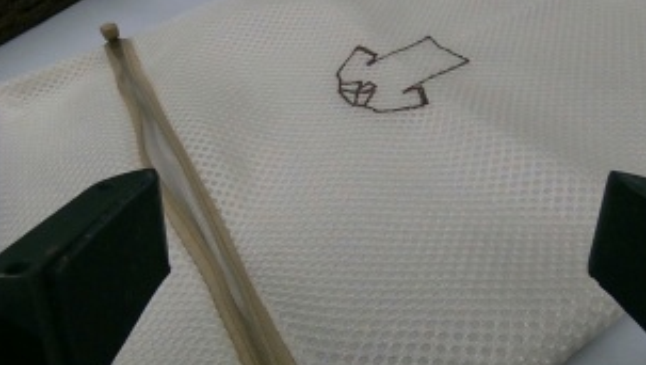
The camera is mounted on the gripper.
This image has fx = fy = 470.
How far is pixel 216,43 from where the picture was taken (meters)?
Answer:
Around 0.275 m.
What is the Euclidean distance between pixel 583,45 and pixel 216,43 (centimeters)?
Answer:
Around 20.1 cm, point to point.
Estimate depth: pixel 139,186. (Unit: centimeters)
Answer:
Maybe 8.7 cm.
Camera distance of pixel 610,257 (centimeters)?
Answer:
Around 8.9 cm.
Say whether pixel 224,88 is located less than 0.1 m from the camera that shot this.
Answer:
Nope.
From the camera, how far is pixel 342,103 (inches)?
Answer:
9.0 in from the camera.
